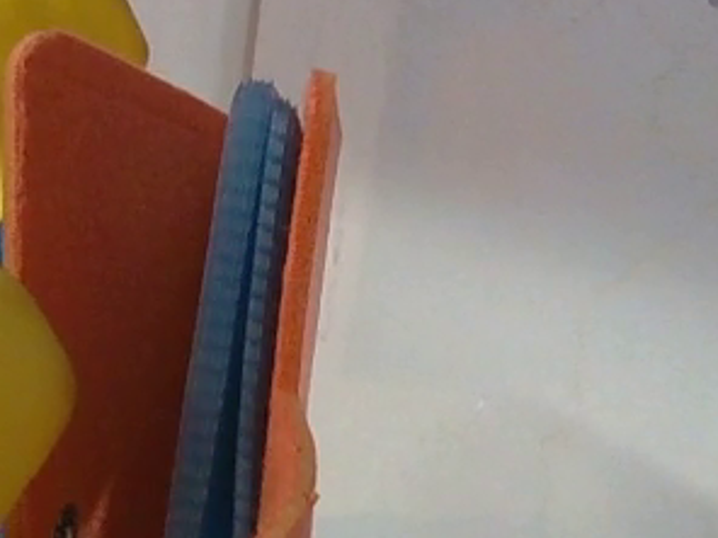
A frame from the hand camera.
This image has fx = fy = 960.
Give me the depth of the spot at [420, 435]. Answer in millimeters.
399 millimeters
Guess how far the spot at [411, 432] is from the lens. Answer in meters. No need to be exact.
0.41 meters
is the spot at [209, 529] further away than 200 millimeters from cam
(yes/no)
No
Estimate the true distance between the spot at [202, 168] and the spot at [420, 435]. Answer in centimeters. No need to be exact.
31 centimeters
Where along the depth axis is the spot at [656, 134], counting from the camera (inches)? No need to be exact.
11 inches
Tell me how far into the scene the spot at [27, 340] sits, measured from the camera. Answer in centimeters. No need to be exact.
7 centimeters
